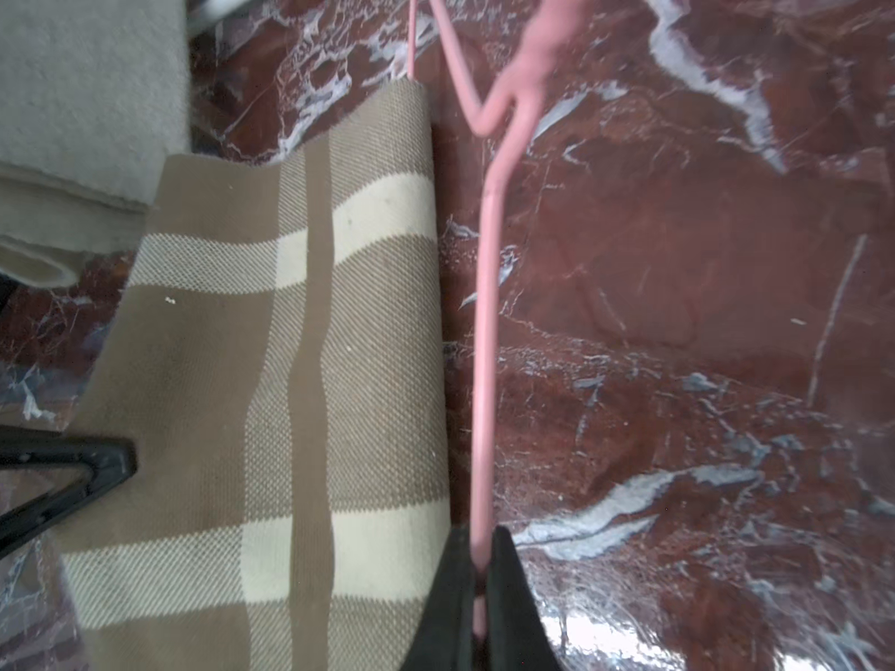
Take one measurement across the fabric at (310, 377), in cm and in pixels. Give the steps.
Physical size ≈ 17.0 cm
Endpoints: (90, 383), (442, 374)
Size in pixels = √((442 - 90)² + (383 - 374)²) = 352 px
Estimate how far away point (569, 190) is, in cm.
18.3
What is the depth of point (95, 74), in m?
0.242
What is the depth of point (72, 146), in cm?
22.7
